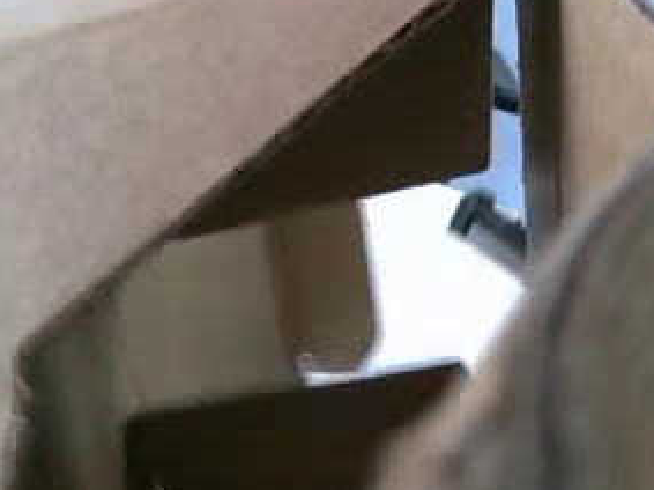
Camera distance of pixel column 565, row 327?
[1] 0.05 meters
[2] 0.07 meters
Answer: 2
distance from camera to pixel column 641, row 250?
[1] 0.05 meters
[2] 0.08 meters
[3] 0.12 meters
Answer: 2
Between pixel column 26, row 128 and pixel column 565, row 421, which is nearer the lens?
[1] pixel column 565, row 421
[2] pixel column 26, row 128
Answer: 1
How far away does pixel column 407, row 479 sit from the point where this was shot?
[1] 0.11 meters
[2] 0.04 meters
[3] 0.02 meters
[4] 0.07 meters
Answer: 4
